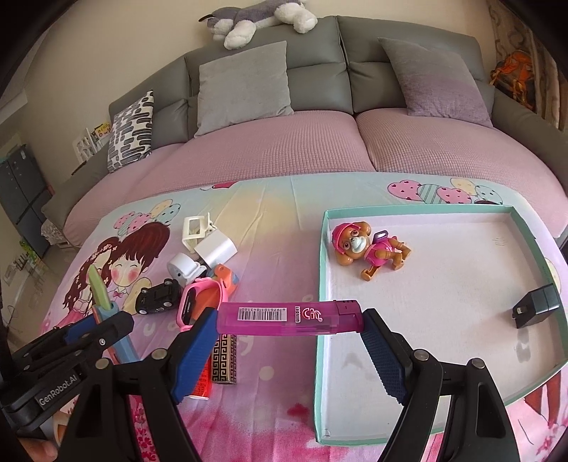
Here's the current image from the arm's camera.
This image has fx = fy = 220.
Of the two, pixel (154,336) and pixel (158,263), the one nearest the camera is pixel (154,336).
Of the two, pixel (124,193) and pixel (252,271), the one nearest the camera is pixel (252,271).
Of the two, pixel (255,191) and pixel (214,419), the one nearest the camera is pixel (214,419).
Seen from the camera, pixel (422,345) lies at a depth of 15.4cm.
